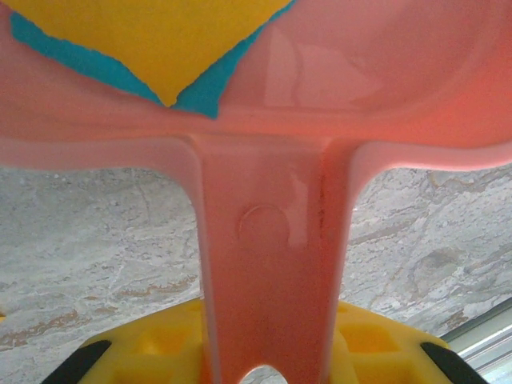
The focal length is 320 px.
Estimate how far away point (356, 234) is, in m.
0.14
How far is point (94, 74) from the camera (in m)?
0.07
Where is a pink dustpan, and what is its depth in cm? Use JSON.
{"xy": [349, 91], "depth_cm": 8.4}
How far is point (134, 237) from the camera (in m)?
0.12
